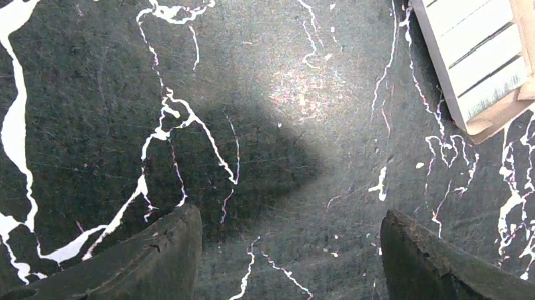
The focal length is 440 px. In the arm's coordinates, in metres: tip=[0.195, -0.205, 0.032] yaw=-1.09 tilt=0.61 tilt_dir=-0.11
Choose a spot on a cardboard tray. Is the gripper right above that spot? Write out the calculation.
Cardboard tray: at (477, 45)
Going straight down, the gripper lands at: (270, 192)
Offset right in the picture ≈ 0.082 m
Offset up in the picture ≈ 0.053 m
Picture right, in the arm's axes = (cos(yaw), sin(yaw)) = (cos(-1.09), sin(-1.09)) = (0.462, -0.887)
Picture up, in the arm's axes = (-sin(yaw), cos(yaw)) = (0.887, 0.462)
Move = offset right × picture right + offset up × picture up = 0.082 × (0.462, -0.887) + 0.053 × (0.887, 0.462) = (0.085, -0.048) m
Goal = tip + move = (0.195, -0.205) + (0.085, -0.048) = (0.280, -0.253) m
Length of the move = √(0.085² + (-0.048)²) = 0.098 m
Lined up (within 0.02 m)? 0.098 ≥ 0.02, so no
